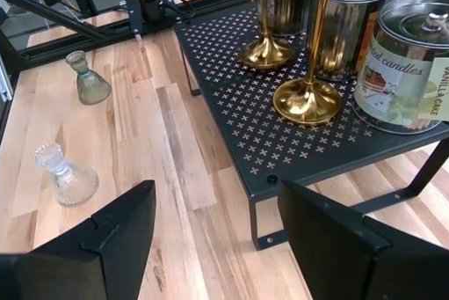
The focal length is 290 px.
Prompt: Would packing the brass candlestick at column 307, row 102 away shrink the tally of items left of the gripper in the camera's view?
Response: no

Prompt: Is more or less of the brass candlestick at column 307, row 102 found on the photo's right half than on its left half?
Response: more

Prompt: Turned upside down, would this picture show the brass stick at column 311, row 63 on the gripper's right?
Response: no

